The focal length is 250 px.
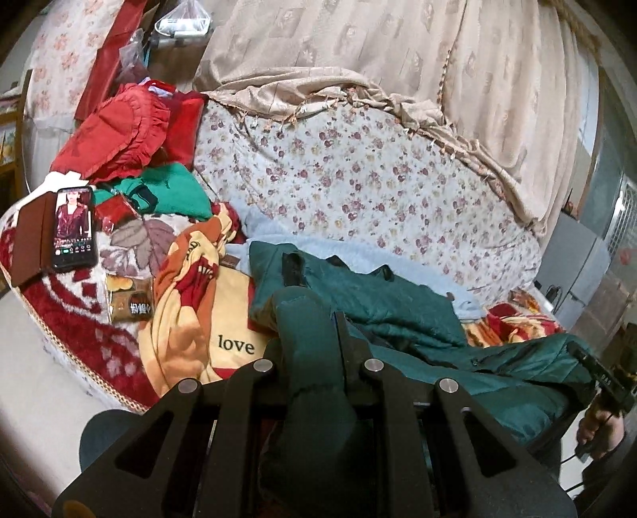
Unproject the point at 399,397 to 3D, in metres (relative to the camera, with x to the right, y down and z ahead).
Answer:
(0.026, 0.042, 0.064)

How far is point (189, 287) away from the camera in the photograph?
36.2 centimetres

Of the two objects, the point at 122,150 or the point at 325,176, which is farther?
the point at 325,176

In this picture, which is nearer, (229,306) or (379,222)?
(229,306)

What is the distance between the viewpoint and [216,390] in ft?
0.24

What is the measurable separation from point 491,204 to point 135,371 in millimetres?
1141

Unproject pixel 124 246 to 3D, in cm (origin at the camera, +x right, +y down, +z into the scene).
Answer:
(-30.3, -2.2, 30.2)

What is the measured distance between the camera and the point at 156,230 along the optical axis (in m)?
0.38

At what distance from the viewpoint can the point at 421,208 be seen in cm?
75.1

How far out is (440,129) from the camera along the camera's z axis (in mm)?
755

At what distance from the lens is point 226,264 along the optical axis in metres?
0.50

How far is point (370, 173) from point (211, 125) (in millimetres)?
545

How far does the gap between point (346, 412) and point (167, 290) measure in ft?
1.14

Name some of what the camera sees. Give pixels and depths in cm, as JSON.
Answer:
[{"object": "teal quilted padded jacket", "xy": [398, 307], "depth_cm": 39.2}]

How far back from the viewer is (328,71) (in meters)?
0.64

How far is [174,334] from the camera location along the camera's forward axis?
273 millimetres

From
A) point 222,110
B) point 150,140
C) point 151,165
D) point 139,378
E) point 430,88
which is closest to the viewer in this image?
point 139,378

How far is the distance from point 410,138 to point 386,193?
0.759 feet
